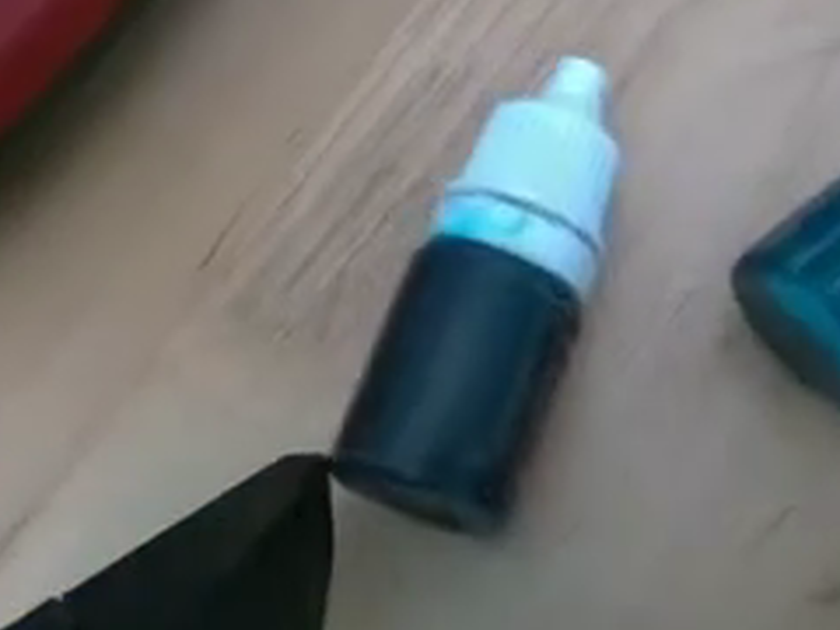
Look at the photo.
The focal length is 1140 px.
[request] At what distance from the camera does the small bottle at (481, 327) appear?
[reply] 106 mm
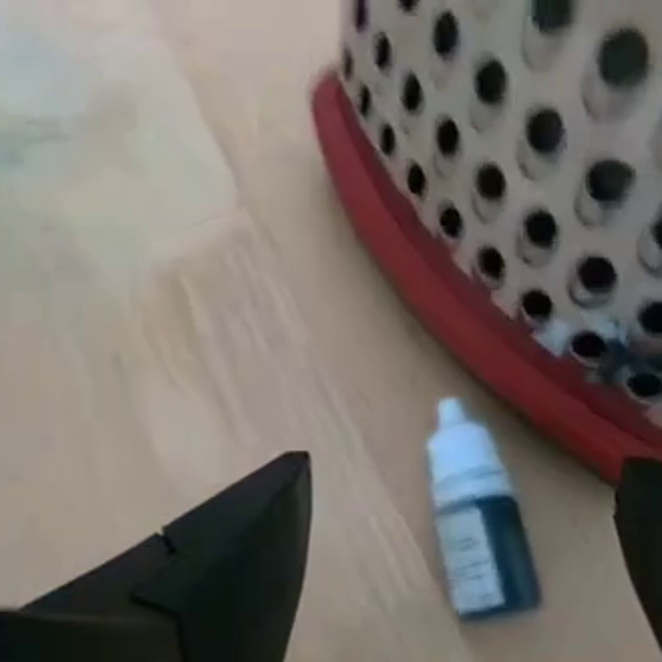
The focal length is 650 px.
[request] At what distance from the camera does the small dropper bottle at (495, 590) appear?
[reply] 125 mm
